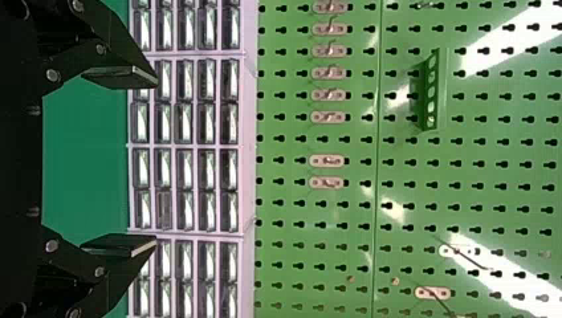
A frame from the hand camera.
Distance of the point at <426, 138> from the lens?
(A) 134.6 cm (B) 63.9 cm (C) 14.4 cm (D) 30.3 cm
B

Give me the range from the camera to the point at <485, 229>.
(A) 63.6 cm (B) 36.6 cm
A

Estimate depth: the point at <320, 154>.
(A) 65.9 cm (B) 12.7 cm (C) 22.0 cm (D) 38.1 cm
A

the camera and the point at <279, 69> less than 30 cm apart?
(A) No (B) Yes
A

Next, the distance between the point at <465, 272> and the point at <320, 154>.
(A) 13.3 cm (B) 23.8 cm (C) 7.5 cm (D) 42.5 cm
D

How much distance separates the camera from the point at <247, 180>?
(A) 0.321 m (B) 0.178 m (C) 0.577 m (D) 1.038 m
C

